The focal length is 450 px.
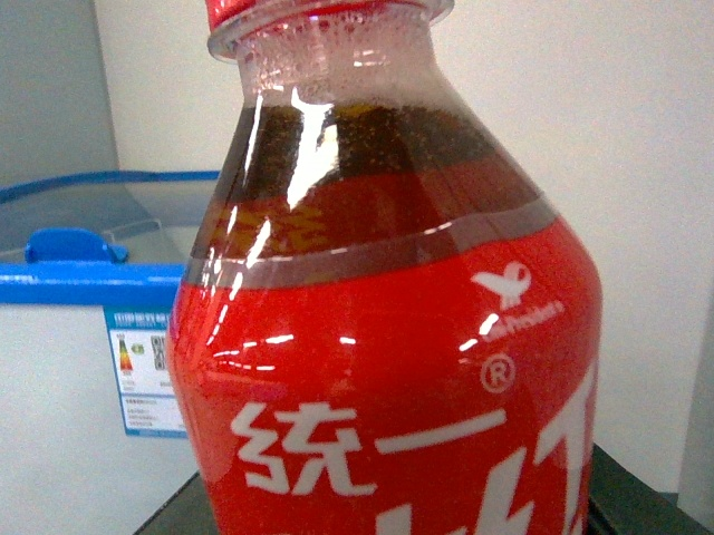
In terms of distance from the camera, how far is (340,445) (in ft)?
0.208

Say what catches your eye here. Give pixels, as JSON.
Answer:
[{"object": "drink", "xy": [379, 368]}]

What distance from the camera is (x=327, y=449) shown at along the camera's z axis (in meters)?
0.064
